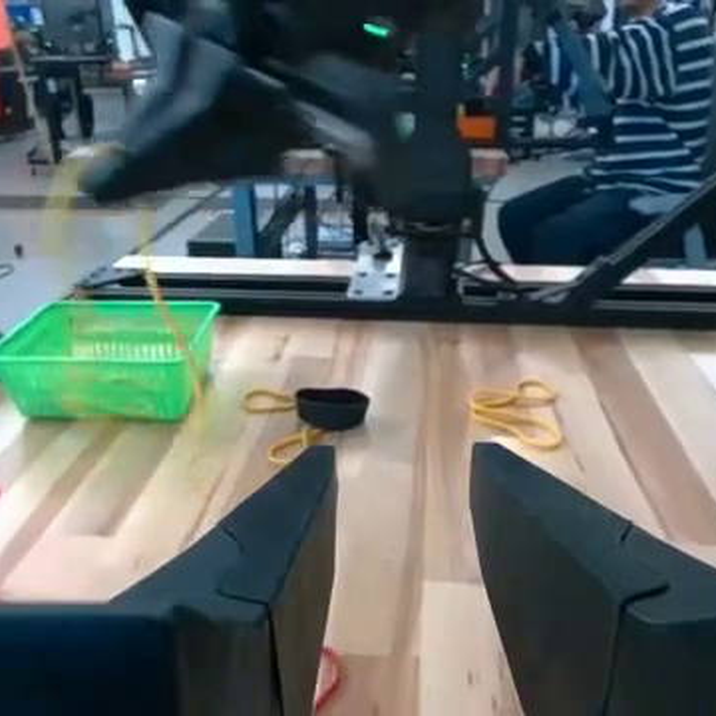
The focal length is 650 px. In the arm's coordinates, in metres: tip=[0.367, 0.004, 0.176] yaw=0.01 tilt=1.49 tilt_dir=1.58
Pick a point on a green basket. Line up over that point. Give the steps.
Green basket: pixel (98, 380)
Spot straight below the gripper: below the image
Error right in the image ≈ -0.195 m
Error up in the image ≈ 0.322 m
Image right, in the arm's axes = (cos(yaw), sin(yaw)) = (cos(0.01), sin(0.01)) = (1.000, 0.010)
Image up, in the arm's axes = (-sin(yaw), cos(yaw)) = (-0.010, 1.000)
Move = error right * image right + error up * image up = -0.195 * (1.000, 0.010) + 0.322 * (-0.010, 1.000) = (-0.198, 0.320) m
New position = tip + move = (0.367, 0.004) + (-0.198, 0.320) = (0.169, 0.324) m
Length of the move = sqrt((-0.198)^2 + 0.320^2) = 0.376 m
Lined up to begin with (within 0.02 m)? 0.376 >= 0.02, so no
